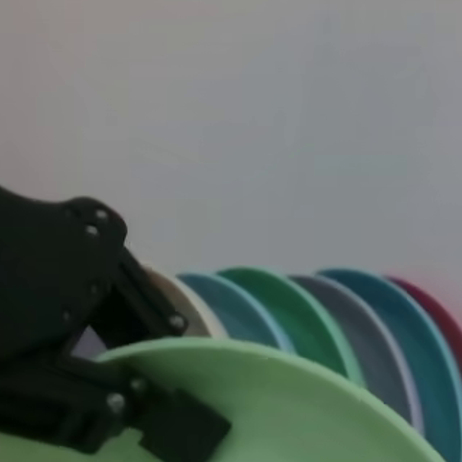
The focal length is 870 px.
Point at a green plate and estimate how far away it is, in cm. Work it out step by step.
Position in the image: (319, 339)
Opposite edges: (250, 268), (363, 383)
Apparent size = √((363 - 250)² + (383 - 268)²) = 161 px
True size ≈ 8.1 cm
Distance = focal length × true size / apparent size = 870 × 8.1 / 161 = 43.8 cm
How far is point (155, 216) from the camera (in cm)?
68.7
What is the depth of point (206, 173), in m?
0.639
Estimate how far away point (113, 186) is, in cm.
72.6
